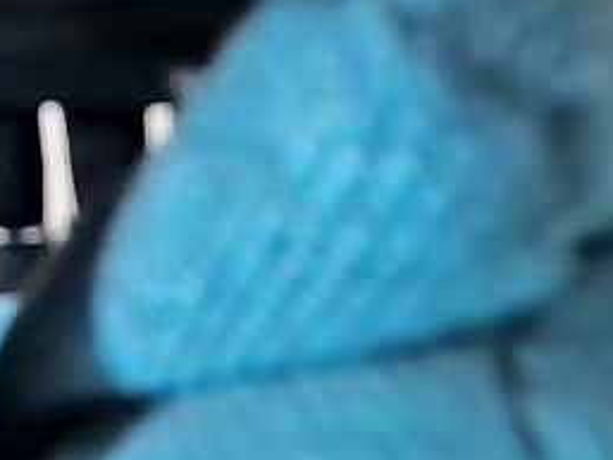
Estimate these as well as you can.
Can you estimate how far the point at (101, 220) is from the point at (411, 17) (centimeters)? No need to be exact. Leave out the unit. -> 3
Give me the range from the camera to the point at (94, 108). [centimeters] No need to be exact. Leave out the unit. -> 9
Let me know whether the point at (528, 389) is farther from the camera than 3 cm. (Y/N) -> Y
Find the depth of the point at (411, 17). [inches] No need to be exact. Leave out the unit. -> 2
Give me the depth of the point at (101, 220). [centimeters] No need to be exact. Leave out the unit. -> 6
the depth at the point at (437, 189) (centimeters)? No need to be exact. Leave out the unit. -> 5
